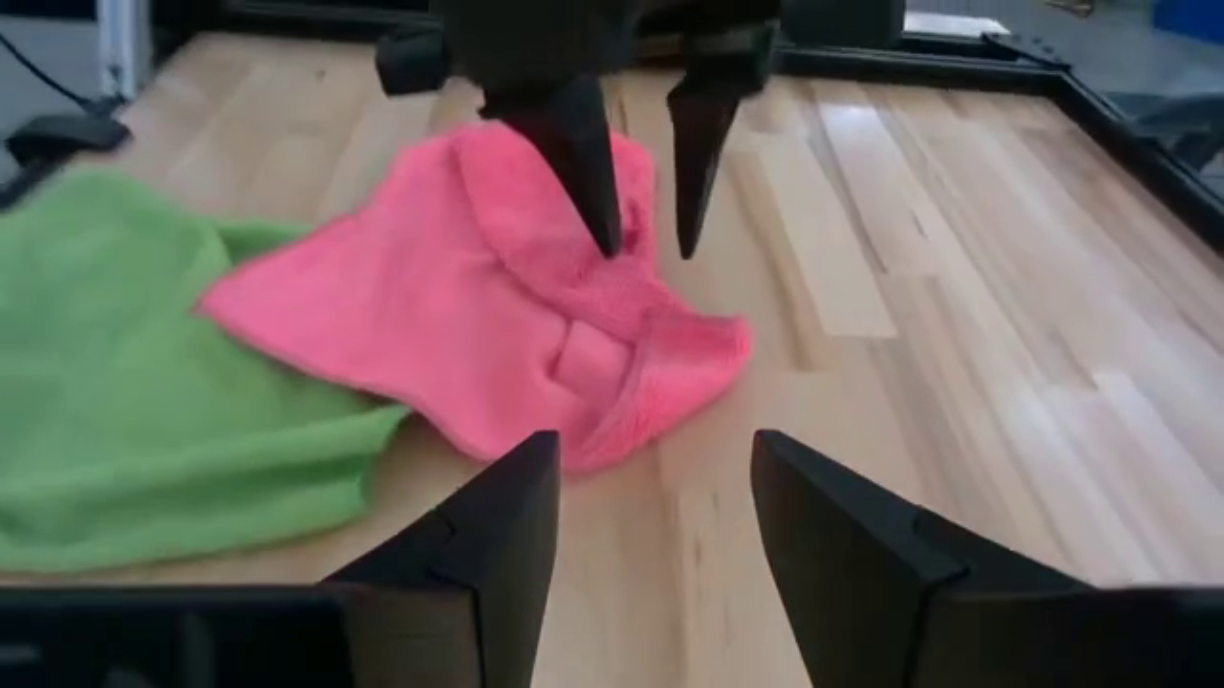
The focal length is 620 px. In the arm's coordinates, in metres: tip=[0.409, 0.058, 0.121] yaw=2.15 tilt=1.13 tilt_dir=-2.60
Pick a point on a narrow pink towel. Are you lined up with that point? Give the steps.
Narrow pink towel: at (448, 302)
Spot straight below the gripper: (610, 677)
Offset right in the picture ≈ -0.079 m
Offset up in the picture ≈ 0.155 m
Picture right, in the arm's axes = (cos(yaw), sin(yaw)) = (cos(2.15), sin(2.15)) = (-0.547, 0.837)
Picture up, in the arm's axes = (-sin(yaw), cos(yaw)) = (-0.837, -0.547)
Move = offset right × picture right + offset up × picture up = -0.079 × (-0.547, 0.837) + 0.155 × (-0.837, -0.547) = (-0.087, -0.151) m
Goal = tip + move = (0.409, 0.058) + (-0.087, -0.151) = (0.322, -0.093) m
Distance to move = √((-0.087)² + (-0.151)²) = 0.174 m
Lined up (within 0.02 m)? 0.174 ≥ 0.02, so no
